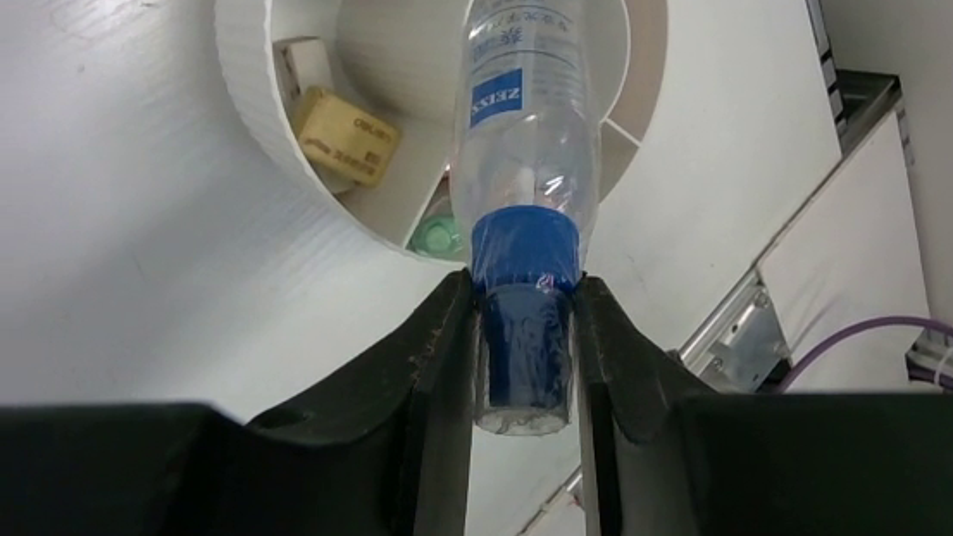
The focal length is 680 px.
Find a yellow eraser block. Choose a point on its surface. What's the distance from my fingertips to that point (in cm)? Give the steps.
Where the fingertips would meet: pixel (527, 286), depth ≈ 14.9 cm
Yellow eraser block: pixel (338, 137), depth ≈ 22.3 cm
Ahead = object depth − fingertip depth = 22.3 − 14.9 = 7.4 cm
Right of the fingertips ≈ -6.6 cm
Down from the fingertips ≈ -4.0 cm
Distance = √(ahead² + right² + down²) = √(7.4² + (-6.6)² + (-4.0)²) = 10.7 cm
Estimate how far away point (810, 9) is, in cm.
48.7
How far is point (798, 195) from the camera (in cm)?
50.9
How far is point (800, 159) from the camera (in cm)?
49.8
